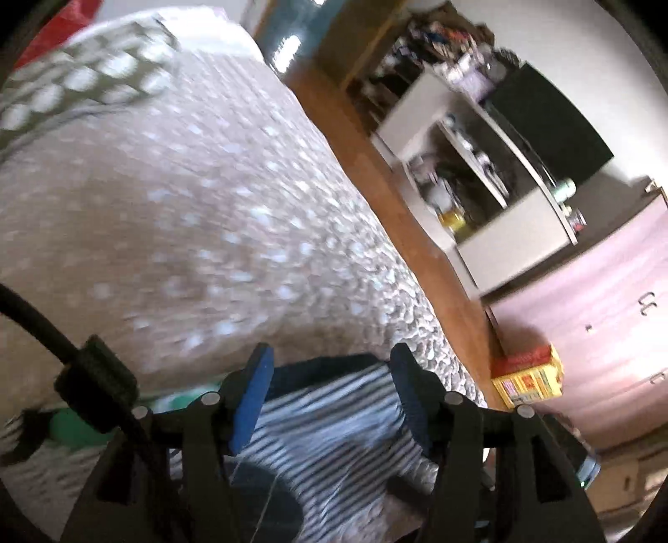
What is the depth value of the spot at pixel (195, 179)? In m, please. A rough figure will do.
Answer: Around 0.19 m.
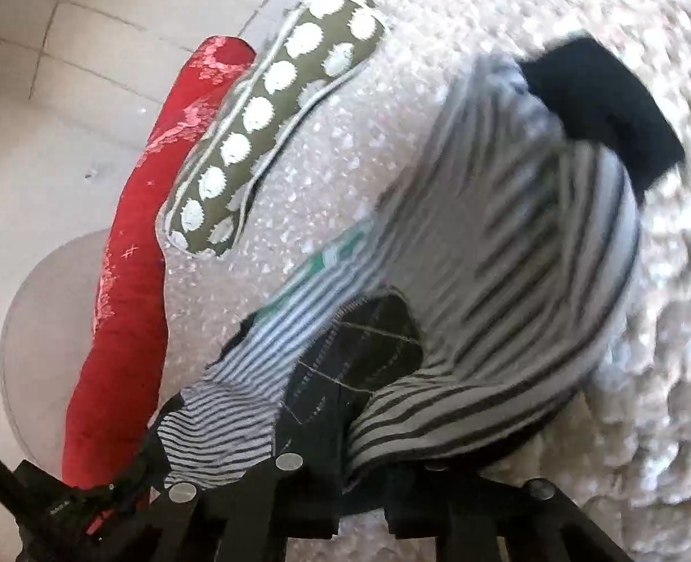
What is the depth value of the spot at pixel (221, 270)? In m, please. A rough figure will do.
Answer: Around 0.46 m.
